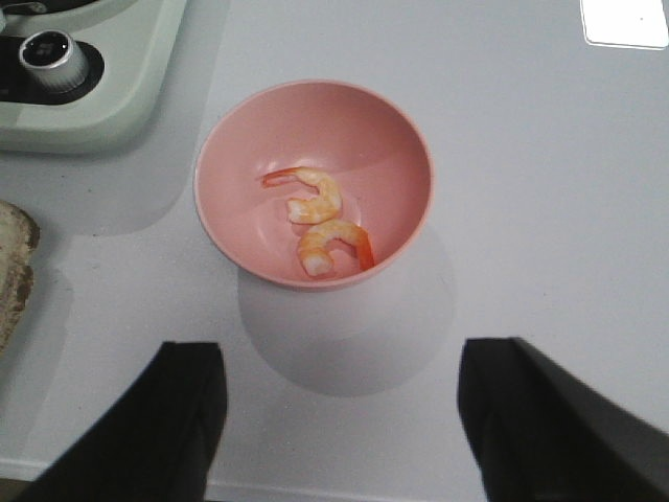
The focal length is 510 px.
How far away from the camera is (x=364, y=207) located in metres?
0.330

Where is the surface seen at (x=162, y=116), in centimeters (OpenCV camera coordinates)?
(-12.4, -9.0, 37.9)

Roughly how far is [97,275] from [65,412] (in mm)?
83

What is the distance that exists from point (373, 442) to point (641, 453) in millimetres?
231

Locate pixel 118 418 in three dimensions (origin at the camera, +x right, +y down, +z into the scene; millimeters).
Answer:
(-37, 31, 90)

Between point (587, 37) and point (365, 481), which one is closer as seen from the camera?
point (365, 481)

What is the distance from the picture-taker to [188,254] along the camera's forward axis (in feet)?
1.100

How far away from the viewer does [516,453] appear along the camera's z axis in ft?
0.264

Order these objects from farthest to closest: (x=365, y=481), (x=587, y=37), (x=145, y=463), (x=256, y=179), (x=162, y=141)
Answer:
(x=587, y=37)
(x=162, y=141)
(x=256, y=179)
(x=365, y=481)
(x=145, y=463)

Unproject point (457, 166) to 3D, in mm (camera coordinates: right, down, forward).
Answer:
(88, -50, 359)

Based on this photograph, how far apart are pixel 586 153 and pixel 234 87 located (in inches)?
10.20

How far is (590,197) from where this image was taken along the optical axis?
34.8cm

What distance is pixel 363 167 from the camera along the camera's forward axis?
1.103ft

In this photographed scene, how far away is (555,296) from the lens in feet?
1.048

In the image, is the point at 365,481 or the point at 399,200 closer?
the point at 365,481

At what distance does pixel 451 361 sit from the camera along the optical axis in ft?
0.997

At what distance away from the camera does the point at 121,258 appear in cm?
33.4

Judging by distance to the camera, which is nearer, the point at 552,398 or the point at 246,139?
the point at 552,398

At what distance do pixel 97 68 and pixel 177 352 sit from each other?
269 mm

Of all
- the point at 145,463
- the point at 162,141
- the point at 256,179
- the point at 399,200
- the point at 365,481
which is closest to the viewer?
the point at 145,463

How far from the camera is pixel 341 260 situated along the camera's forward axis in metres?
0.315

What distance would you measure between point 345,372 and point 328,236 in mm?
83

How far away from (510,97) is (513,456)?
34.8 cm
